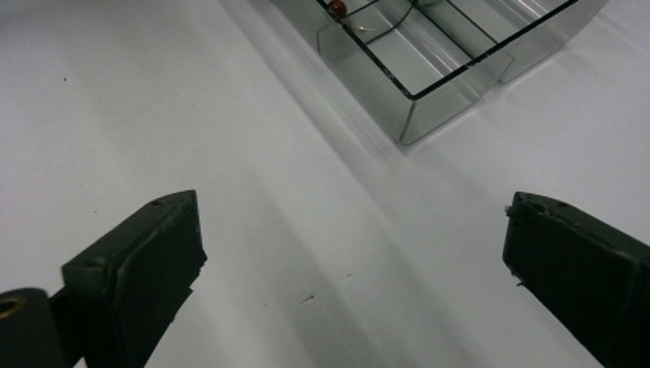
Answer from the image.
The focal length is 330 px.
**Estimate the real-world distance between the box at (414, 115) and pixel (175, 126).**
Roughly 4.6 in in a straight line.

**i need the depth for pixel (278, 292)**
Roughly 5.3 in from the viewpoint.

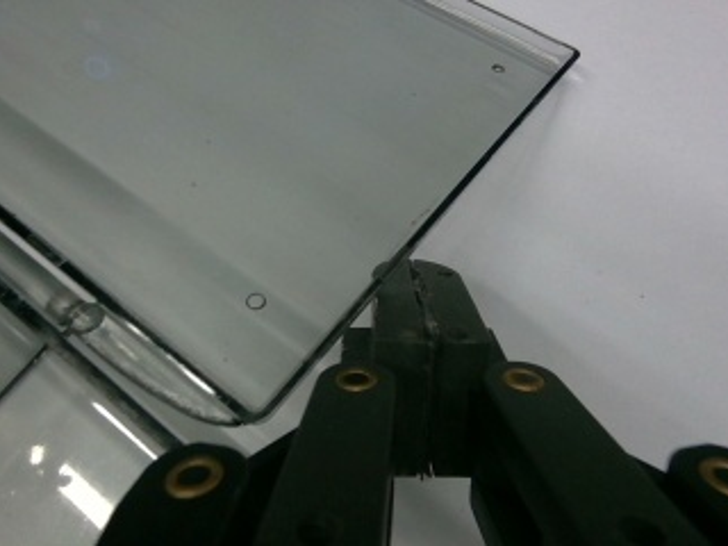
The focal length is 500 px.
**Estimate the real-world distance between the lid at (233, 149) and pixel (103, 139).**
Roughly 1.3 in in a straight line.

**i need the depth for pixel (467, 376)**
Roughly 3.0 in from the viewpoint.

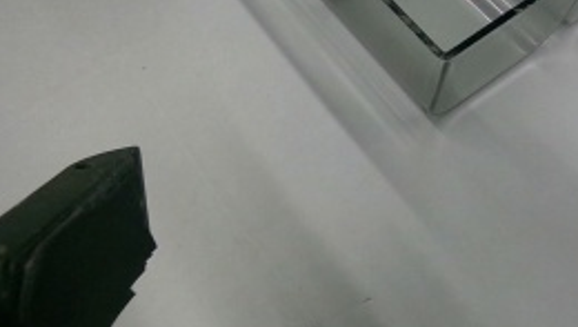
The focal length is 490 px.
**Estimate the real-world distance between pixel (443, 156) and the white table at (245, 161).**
Roughly 2.6 in in a straight line.

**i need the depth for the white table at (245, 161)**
Roughly 6.5 in from the viewpoint.

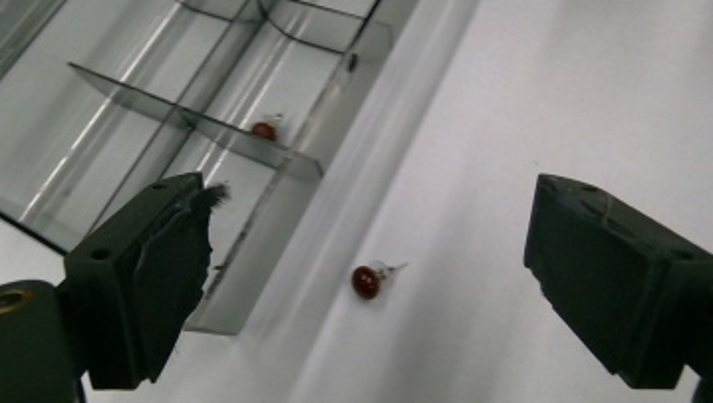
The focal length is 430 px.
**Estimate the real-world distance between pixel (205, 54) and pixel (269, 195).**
Roughly 4.5 in in a straight line.

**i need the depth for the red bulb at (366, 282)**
Roughly 5.7 in from the viewpoint.

